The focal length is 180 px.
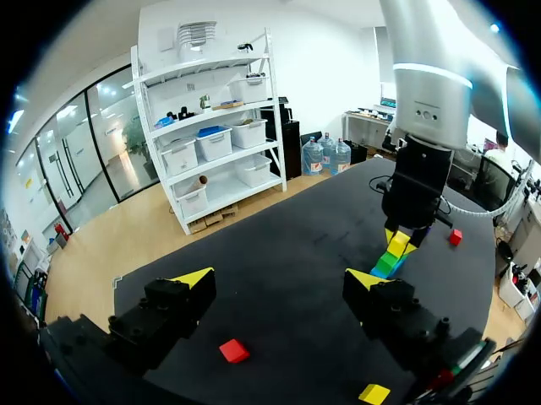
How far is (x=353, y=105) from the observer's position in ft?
8.601

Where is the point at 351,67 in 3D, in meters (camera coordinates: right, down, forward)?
(1.265, -2.431, 2.198)

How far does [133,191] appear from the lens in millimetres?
2362

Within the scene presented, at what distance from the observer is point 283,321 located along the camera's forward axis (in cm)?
25.0

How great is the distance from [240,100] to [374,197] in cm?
132.5

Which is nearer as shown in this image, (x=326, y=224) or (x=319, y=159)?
(x=326, y=224)

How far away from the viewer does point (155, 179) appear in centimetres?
255.0

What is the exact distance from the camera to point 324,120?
2517 mm

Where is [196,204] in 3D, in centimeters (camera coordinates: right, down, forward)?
(-72.0, -1.5, 144.7)

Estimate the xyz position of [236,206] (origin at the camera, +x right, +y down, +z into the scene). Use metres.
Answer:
(-0.410, 0.000, 1.694)

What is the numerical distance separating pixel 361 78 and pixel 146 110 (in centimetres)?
335.7

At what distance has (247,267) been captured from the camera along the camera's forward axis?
0.351m

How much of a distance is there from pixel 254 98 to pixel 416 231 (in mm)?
1496

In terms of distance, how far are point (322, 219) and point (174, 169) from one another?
1.224 m

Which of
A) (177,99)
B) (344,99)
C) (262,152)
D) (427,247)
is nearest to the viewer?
(427,247)

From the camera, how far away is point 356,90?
2.484 meters

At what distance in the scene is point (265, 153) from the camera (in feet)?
6.373

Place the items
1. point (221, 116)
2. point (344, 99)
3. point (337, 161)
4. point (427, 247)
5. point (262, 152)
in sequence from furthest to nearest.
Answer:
point (344, 99) > point (337, 161) > point (262, 152) > point (221, 116) > point (427, 247)

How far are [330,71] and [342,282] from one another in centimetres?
298.0

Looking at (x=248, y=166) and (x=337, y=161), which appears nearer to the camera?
(x=248, y=166)

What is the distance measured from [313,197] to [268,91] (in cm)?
142.2

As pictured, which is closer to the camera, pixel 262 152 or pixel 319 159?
pixel 262 152

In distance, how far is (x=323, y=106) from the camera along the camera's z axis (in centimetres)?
239.2
